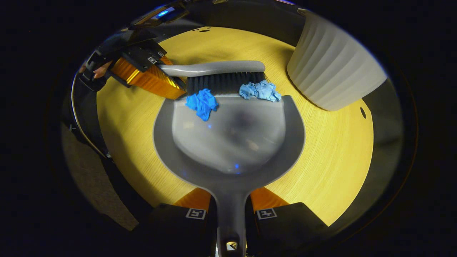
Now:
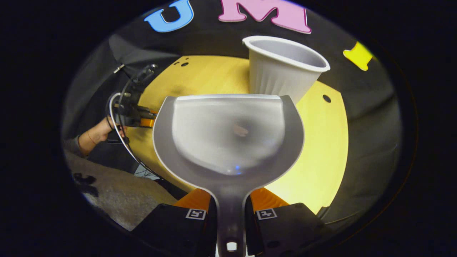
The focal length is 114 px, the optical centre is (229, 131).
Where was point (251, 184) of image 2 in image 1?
moved
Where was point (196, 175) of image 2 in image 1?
moved
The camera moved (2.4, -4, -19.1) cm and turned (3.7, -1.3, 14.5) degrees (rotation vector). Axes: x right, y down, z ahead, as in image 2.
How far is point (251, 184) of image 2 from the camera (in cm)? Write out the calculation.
In image 1: it moved, so can't triangulate
Depth by eye ≈ 12.2 cm
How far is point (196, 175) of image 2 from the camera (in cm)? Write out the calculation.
In image 1: it moved, so can't triangulate
Depth by eye ≈ 13.9 cm
